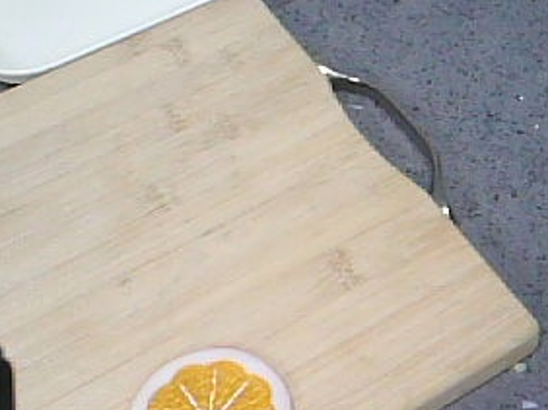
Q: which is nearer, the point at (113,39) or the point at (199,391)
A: The closer one is the point at (199,391).
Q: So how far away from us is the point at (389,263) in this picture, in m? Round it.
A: Roughly 0.37 meters from the viewpoint.
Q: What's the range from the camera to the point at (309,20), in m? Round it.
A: Somewhere near 0.48 meters.
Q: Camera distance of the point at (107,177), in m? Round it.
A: Roughly 0.42 meters.
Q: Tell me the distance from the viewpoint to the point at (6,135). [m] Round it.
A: The depth is 0.44 meters.
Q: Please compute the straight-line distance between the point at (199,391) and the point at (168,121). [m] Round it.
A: Estimated: 0.14 meters.
